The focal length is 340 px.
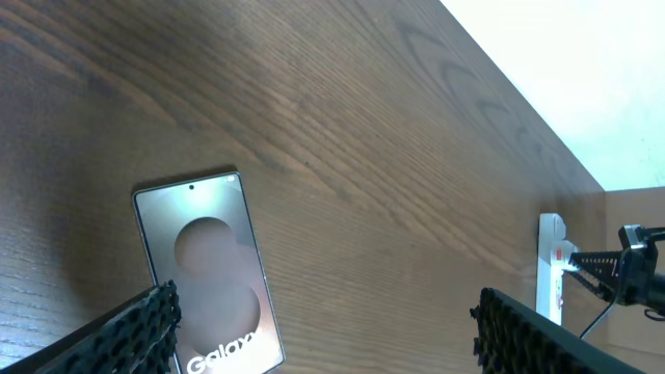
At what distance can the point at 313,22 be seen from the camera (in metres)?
0.34

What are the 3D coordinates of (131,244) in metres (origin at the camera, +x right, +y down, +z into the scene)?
(-0.138, 0.039, 0.227)

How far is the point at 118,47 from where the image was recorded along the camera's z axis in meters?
0.23

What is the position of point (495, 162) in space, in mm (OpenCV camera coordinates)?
(267, -42, 563)

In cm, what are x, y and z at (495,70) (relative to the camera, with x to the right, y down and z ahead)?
(28.3, -20.8, 59.5)

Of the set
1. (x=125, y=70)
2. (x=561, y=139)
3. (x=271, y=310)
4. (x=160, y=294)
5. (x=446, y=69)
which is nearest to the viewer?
(x=160, y=294)

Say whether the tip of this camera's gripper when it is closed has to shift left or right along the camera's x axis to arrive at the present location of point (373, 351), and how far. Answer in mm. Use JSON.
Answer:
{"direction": "right", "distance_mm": 41}

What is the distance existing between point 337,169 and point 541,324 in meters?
0.28

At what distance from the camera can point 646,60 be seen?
0.53 m

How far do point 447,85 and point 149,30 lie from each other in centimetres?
39.0

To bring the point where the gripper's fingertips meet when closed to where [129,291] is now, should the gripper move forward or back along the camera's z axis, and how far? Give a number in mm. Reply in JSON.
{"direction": "forward", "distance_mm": 128}

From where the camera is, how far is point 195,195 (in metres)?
0.25

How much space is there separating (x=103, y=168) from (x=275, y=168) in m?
0.13

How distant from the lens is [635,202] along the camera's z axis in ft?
2.96

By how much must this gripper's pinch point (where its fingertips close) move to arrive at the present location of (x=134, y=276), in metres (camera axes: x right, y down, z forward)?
(-0.134, 0.027, 0.131)

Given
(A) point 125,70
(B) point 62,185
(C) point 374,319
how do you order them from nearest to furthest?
(B) point 62,185, (A) point 125,70, (C) point 374,319

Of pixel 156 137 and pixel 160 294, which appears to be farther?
pixel 156 137

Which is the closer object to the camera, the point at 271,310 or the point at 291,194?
the point at 271,310

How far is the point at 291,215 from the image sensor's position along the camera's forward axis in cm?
30.7

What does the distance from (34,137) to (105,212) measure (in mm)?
58

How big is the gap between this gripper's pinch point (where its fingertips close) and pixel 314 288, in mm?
229

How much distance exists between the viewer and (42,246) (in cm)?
19.8

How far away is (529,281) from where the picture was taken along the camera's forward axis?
601mm

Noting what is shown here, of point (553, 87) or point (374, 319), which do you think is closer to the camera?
point (374, 319)

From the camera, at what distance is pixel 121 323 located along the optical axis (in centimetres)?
7.3

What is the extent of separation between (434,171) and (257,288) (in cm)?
28.6

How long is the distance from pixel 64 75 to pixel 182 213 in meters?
0.11
